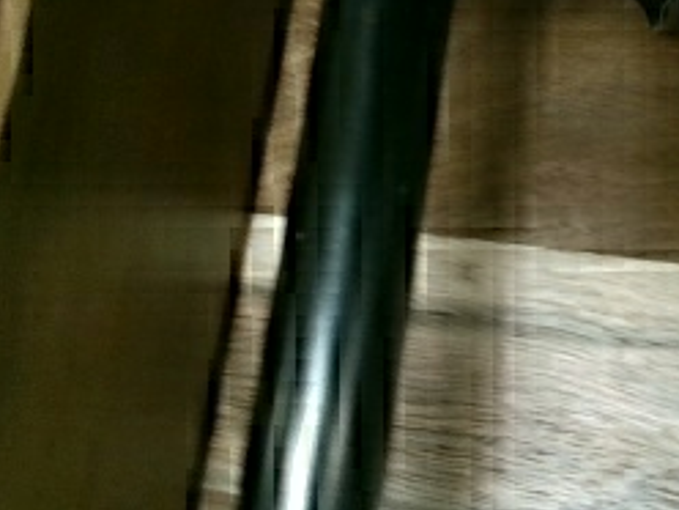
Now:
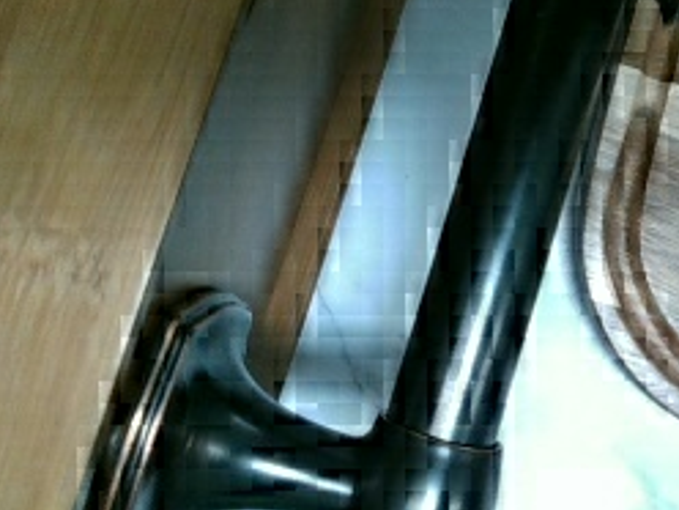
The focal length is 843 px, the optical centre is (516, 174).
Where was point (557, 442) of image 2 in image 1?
out of view
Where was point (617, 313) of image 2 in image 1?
out of view
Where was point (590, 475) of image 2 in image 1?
out of view
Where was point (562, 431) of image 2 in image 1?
out of view
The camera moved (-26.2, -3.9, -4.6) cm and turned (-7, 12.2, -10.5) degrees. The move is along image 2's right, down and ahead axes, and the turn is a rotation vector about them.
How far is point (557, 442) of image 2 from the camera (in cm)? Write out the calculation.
In image 1: out of view, so can't triangulate
Depth ≈ 22.5 cm
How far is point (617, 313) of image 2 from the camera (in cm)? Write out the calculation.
In image 1: out of view, so can't triangulate
Depth ≈ 22.5 cm
